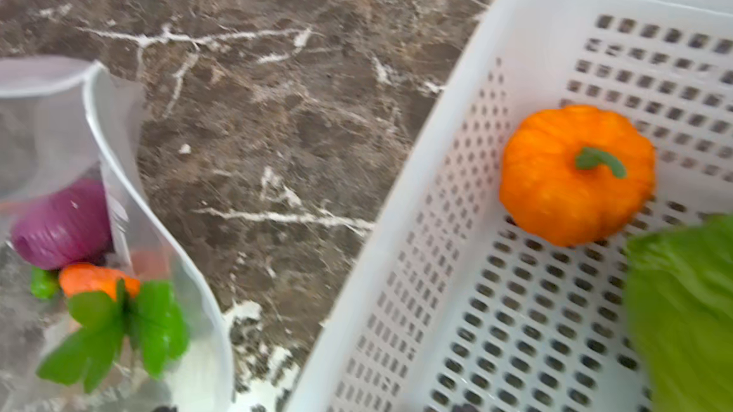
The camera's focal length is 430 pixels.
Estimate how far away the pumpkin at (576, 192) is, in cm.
22.6
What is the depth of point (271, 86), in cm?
38.0
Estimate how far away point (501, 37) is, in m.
0.220
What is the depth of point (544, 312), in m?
0.255
